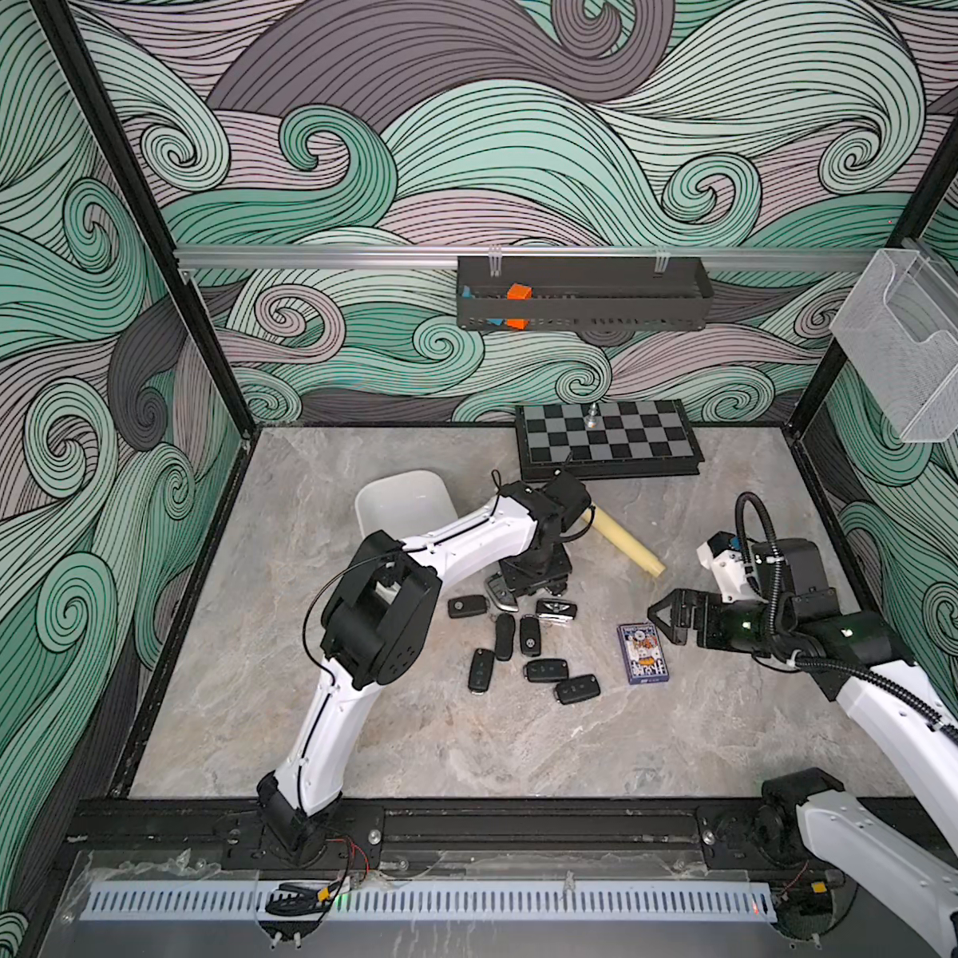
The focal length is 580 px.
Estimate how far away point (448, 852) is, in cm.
73.7
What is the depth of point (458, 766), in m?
0.809
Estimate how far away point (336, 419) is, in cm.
127.1
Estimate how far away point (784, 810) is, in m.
0.658
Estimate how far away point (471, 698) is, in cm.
86.9
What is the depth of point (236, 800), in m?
0.779
